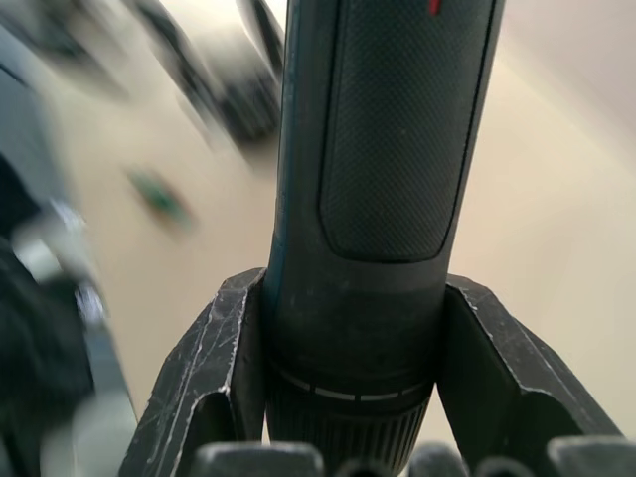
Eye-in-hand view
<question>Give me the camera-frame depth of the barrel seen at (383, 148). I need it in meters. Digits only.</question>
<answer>0.060</answer>
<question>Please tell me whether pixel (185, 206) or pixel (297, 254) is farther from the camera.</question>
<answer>pixel (185, 206)</answer>
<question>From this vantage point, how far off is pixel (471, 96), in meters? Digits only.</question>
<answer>0.062</answer>
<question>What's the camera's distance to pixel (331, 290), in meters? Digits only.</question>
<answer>0.068</answer>
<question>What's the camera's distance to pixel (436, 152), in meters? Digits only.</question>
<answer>0.062</answer>
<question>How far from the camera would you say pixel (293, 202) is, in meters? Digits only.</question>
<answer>0.066</answer>
